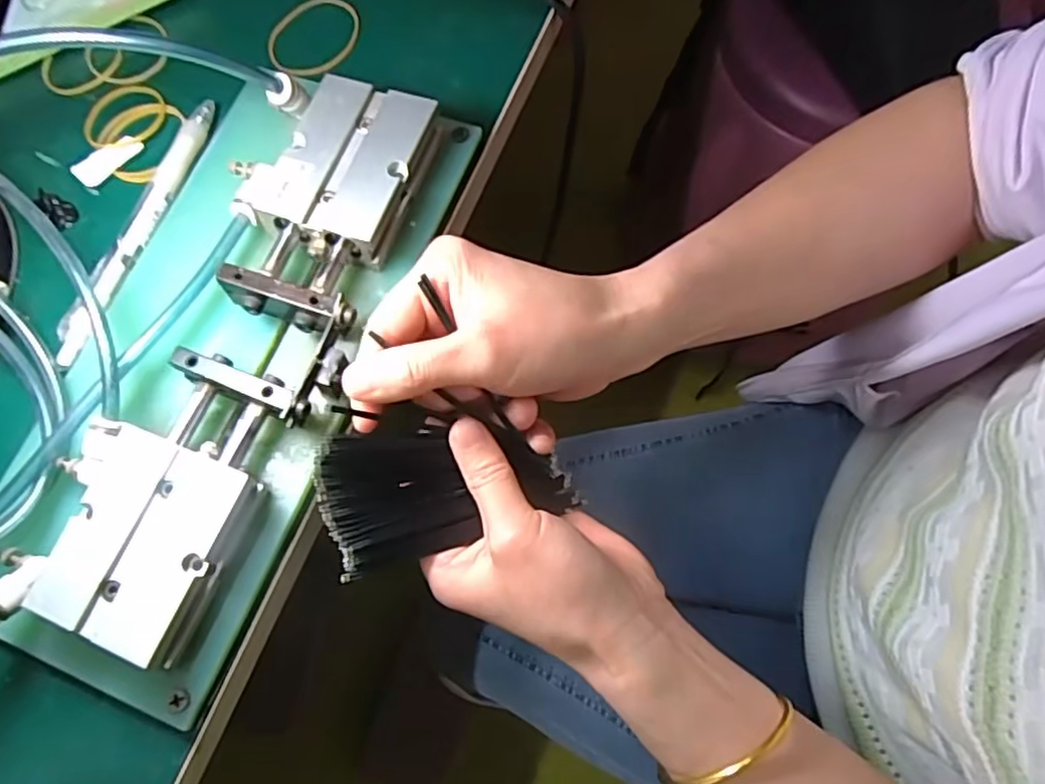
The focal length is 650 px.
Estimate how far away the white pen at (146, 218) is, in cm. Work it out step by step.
Edges: (215, 103), (58, 359)
Real size parallel to the image plane: about 13.9 cm
Size in pixels = sqrt((215 - 58)^2 + (359 - 103)^2) = 300 px
Distance = focal length * real size / size in pixels = 650 * 13.9 / 300 = 30.1 cm
